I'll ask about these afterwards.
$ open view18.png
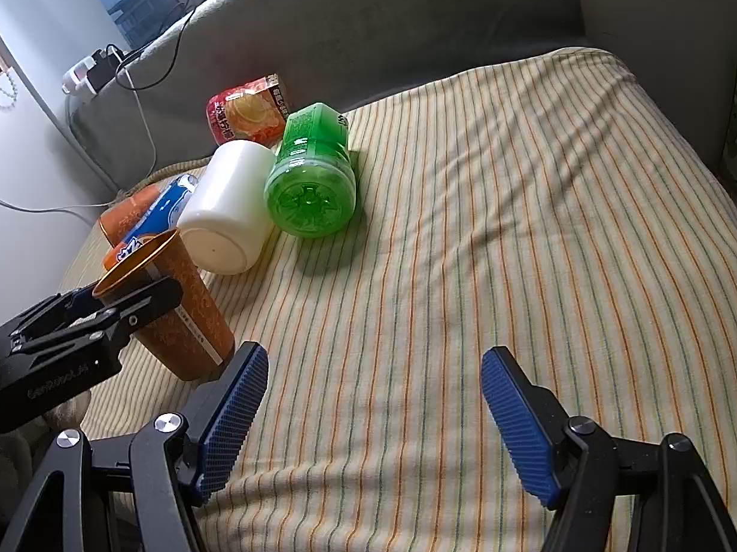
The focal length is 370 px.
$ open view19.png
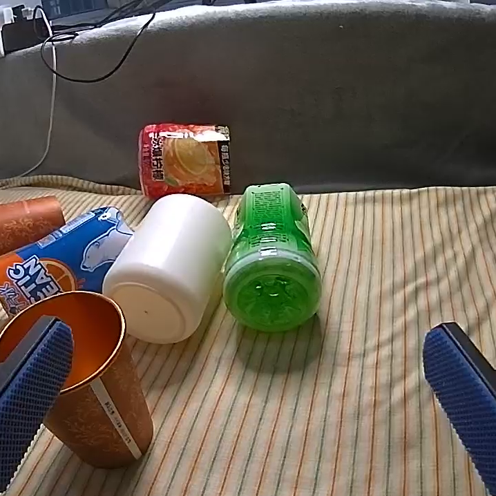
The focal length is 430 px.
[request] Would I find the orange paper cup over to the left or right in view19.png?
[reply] left
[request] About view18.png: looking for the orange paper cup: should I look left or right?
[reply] left
